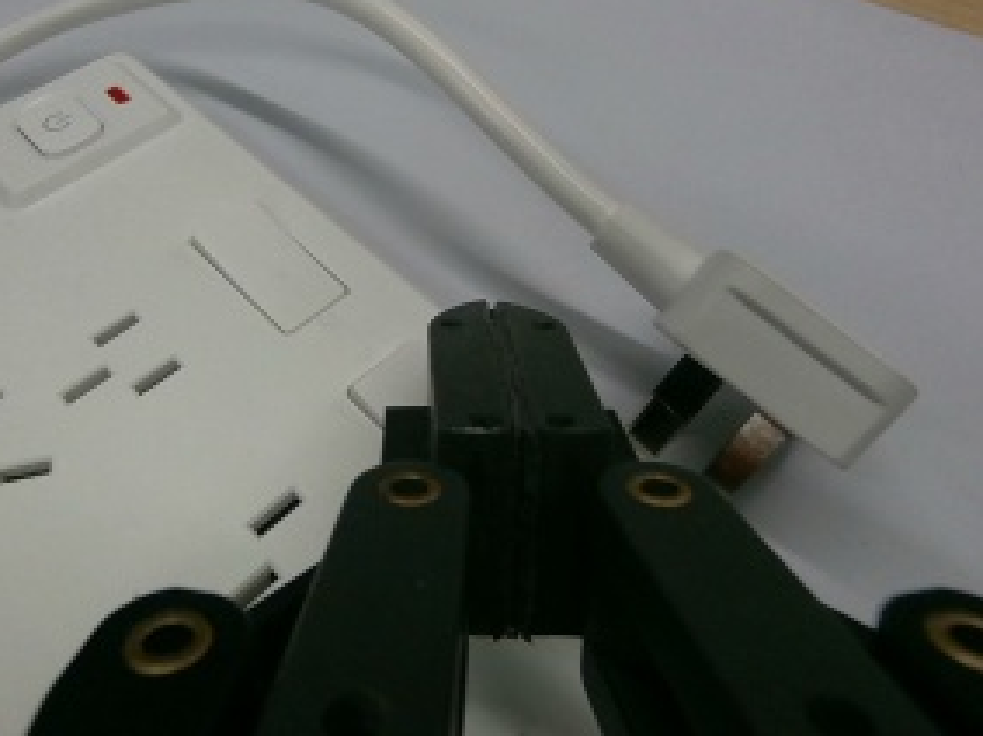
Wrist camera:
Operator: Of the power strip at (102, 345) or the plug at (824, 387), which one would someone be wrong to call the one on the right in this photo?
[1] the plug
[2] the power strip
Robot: [2]
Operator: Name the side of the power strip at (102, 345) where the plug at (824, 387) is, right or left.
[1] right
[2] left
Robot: [1]
